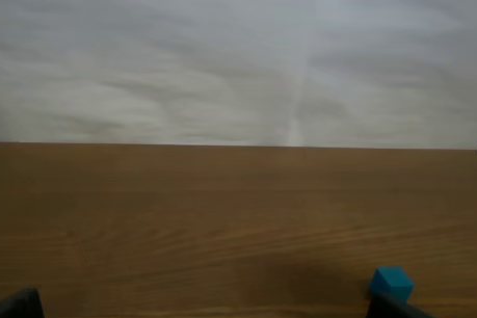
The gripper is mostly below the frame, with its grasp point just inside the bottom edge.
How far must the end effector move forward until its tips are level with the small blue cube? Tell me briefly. Close to 18.8 centimetres.
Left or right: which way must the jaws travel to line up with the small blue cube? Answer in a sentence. I'm going with right.
